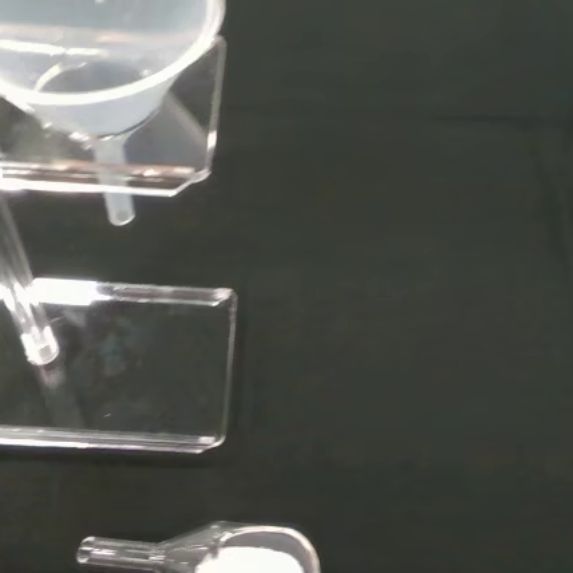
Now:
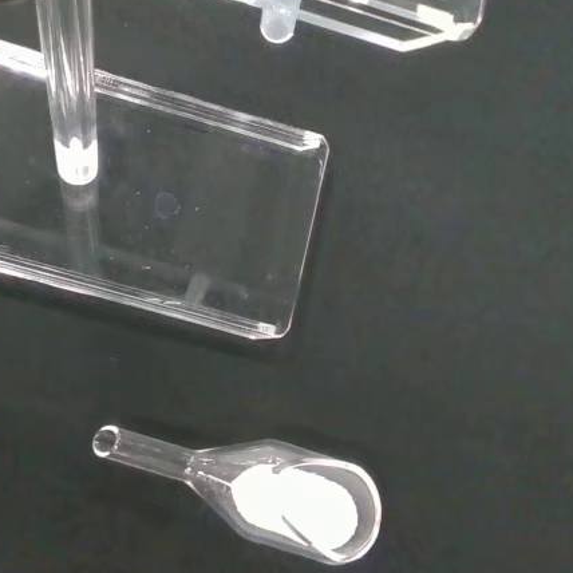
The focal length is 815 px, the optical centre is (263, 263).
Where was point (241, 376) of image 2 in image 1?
[192, 482]
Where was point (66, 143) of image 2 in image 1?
[26, 331]
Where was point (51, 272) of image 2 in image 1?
[30, 433]
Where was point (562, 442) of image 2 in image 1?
[465, 482]
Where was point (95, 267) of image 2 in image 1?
[65, 422]
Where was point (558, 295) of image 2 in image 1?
[439, 368]
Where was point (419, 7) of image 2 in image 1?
[182, 167]
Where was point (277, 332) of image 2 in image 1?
[216, 441]
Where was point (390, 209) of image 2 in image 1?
[292, 331]
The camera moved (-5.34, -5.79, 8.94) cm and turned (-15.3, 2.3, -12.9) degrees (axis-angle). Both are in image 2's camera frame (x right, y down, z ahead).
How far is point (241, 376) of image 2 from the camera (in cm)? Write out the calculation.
Match in image 1: (192, 482)
Lens distortion: small
With the camera's turn undone = (192, 482) rotated by (15.3, -2.3, 12.9) degrees = (140, 237)
Shift in y = 237 - 376 = -139 px
Pixels from centre = 237 - 263 = -26 px
Depth = (focal length * move down - pixels from centre * move ahead) / shift = (815 * (-5.79) - (-26) * 8.94) / (-139) = (-4718.85 - (-232.44)) / (-139) = -4486.41 / (-139) = 32.3 cm
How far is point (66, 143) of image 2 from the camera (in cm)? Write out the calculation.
Match in image 1: (26, 331)
Lens distortion: small
With the camera's turn undone = (26, 331) rotated by (15.3, -2.3, 12.9) degrees = (0, 52)
Shift in y = 52 - 143 = -91 px
Pixels from centre = 52 - 263 = -211 px
Depth = (focal length * move down - pixels from centre * move ahead) / shift = (815 * (-5.79) - (-211) * 8.94) / (-91) = (-4718.85 - (-1886.34)) / (-91) = -2832.51 / (-91) = 31.1 cm
